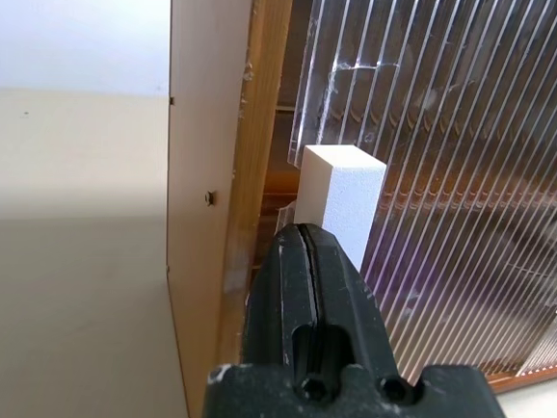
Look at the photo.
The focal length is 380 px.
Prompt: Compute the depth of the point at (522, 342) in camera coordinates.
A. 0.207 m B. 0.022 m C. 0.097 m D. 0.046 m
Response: A. 0.207 m

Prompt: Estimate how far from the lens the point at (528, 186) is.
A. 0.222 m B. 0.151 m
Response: B. 0.151 m

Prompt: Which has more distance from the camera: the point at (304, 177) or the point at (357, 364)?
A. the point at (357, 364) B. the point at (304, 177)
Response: B. the point at (304, 177)

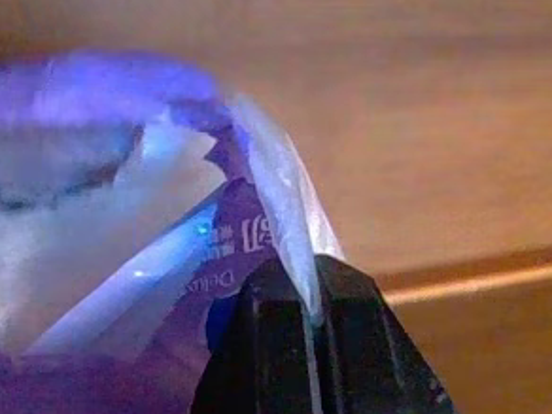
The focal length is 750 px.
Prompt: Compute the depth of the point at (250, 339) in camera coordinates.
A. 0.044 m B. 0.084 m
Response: B. 0.084 m

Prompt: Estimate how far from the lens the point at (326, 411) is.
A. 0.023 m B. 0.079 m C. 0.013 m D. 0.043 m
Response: B. 0.079 m

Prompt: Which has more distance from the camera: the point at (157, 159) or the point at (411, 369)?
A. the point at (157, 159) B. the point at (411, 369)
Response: A. the point at (157, 159)

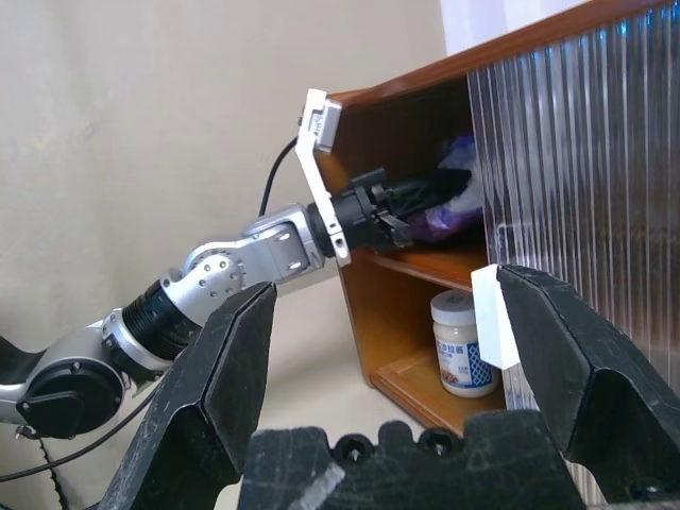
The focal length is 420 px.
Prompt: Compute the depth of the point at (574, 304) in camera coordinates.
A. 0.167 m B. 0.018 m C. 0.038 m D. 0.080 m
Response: D. 0.080 m

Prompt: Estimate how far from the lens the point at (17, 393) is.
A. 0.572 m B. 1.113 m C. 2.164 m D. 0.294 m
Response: D. 0.294 m

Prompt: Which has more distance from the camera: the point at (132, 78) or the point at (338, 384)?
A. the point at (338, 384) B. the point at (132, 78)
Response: B. the point at (132, 78)

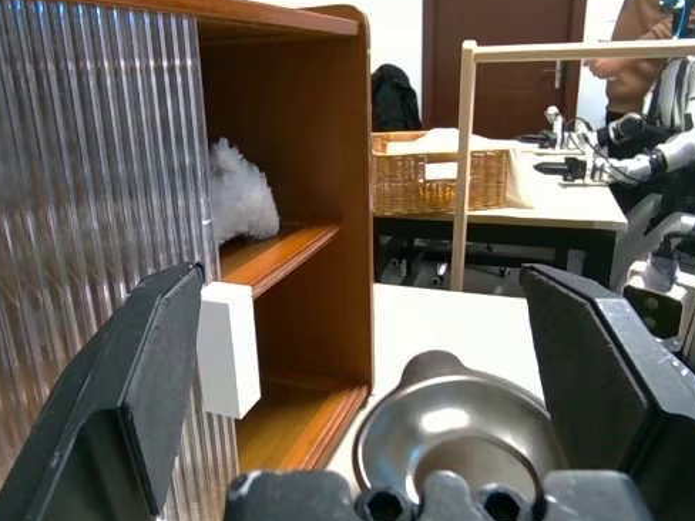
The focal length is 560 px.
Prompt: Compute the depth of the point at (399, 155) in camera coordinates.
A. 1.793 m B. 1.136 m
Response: B. 1.136 m

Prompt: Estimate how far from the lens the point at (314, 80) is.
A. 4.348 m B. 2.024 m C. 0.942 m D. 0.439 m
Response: D. 0.439 m

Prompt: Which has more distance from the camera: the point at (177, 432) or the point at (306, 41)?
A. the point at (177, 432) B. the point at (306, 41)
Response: B. the point at (306, 41)

